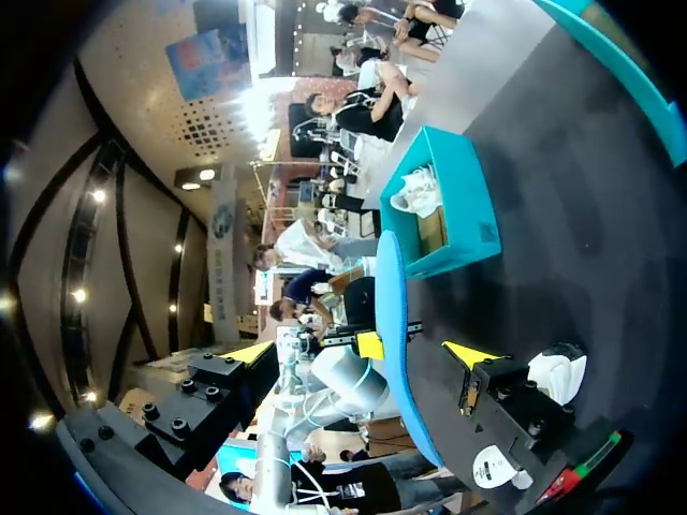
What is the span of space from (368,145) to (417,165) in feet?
11.565

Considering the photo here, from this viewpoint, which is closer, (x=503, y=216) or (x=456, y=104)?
(x=503, y=216)

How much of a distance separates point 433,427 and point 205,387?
79.2 centimetres

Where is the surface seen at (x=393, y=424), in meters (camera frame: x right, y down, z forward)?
(0.298, 1.388, 1.580)

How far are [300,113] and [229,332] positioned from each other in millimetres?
6644

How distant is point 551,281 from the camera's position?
0.910 feet

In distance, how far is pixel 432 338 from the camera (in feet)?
2.218

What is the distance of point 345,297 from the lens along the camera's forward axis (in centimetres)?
32.7

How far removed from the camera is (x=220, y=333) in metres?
5.943

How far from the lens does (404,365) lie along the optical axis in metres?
0.166

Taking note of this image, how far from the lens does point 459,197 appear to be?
1.311ft

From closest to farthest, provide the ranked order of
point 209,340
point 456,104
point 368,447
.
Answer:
point 456,104 < point 368,447 < point 209,340

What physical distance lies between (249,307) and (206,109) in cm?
577.1

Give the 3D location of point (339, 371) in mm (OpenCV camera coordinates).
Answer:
(-37, 210, 404)

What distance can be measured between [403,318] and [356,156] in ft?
13.715

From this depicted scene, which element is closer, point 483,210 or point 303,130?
point 483,210

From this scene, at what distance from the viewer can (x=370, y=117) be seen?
144.8 centimetres

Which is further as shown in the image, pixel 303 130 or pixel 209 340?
pixel 209 340

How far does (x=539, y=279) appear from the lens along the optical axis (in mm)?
305

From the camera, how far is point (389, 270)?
19.6 centimetres

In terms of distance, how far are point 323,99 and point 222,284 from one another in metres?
6.132

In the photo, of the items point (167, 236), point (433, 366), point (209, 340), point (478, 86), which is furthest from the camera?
point (209, 340)

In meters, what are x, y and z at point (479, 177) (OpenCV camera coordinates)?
(0.270, -0.194, 0.429)
